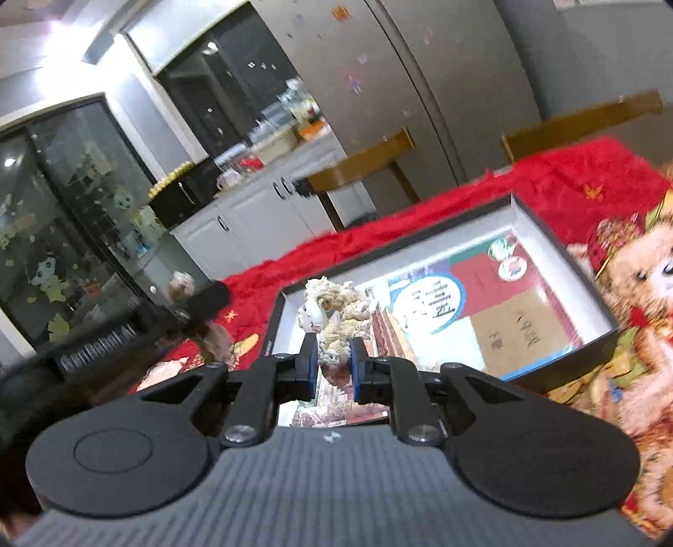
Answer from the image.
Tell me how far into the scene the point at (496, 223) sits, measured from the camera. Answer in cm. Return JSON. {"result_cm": 32.4}
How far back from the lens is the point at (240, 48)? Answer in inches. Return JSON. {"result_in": 67.2}
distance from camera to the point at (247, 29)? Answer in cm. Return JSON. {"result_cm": 161.9}
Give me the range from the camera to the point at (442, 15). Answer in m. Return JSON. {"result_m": 0.898}
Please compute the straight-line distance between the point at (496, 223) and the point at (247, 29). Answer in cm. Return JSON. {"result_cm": 216.8}
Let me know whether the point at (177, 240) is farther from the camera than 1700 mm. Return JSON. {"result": true}
